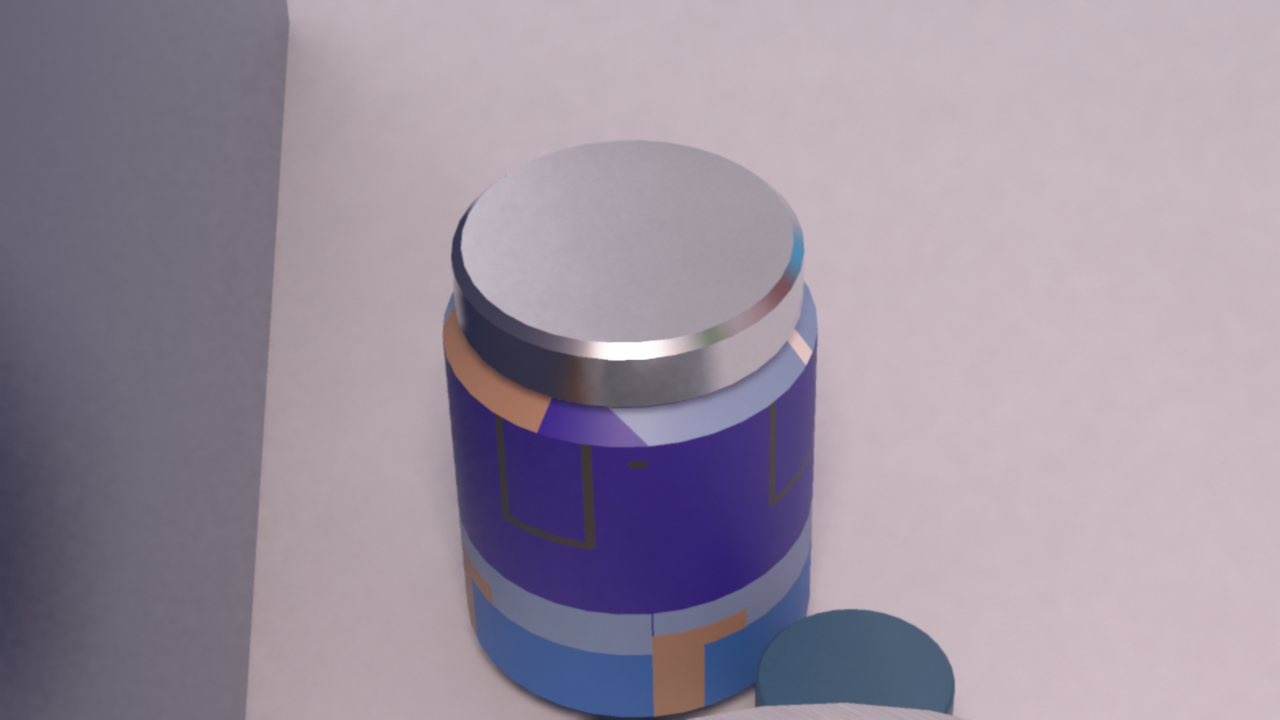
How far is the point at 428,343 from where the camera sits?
60.2 cm

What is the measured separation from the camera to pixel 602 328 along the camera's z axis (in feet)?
1.484

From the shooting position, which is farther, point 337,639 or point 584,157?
point 337,639

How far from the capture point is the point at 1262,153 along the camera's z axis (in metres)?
0.652

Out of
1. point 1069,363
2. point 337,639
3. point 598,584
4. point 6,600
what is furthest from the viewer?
point 1069,363

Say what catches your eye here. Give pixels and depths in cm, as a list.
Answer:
- jar (632, 424): 45.9 cm

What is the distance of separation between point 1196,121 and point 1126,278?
7.0 cm

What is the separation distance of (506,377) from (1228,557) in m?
0.171

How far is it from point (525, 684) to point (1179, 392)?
172mm

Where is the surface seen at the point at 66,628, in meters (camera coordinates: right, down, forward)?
(-0.073, 0.034, 0.331)

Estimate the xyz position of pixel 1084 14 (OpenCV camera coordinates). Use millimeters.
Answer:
(121, -94, 703)

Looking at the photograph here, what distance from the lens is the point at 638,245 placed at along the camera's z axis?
0.470 meters

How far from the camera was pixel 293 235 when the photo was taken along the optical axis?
0.635 meters

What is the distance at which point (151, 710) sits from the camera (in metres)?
0.396

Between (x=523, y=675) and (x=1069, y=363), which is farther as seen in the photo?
(x=1069, y=363)

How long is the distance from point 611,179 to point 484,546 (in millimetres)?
74

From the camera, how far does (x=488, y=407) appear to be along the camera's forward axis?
0.467 metres

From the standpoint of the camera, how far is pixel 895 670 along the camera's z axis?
0.482 m
